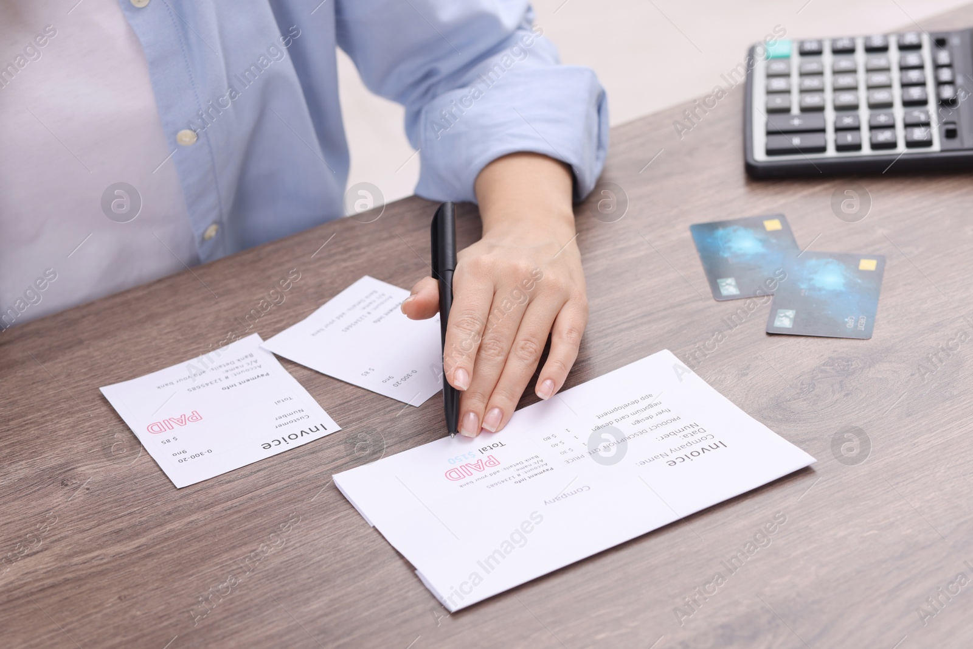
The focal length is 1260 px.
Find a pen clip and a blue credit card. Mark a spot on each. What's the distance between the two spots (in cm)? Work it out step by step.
Pen clip: pixel (444, 239), depth ≈ 67.2 cm
Blue credit card: pixel (828, 296), depth ≈ 67.2 cm
Offset in the image plane ≈ 20.7 cm
Depth offset = 67.2 − 67.2 = 0.0 cm
Straight-line distance = √(offset in the image plane² + depth offset²) = √(20.7² + 0.0²) = 20.7 cm
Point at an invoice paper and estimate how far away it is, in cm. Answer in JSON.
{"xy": [564, 478], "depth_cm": 58.6}
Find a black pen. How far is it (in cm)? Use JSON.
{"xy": [445, 298], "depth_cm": 65.5}
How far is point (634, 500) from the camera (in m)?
0.57
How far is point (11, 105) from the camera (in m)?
0.72
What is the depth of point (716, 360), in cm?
64.3
